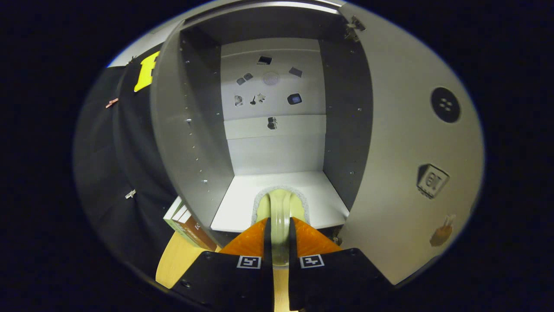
How far is the spot at (264,132) from me, looking through this camera in centimeters? Number only.
=> 46.0
Distance from the spot at (183,101) to the grey cabinet near (190,129) in centimeters? Number only.
=> 7.1
In this photo, does the grey cabinet near (190,129) lie less than 50 centimeters from the point the shot was taken from?
=> yes
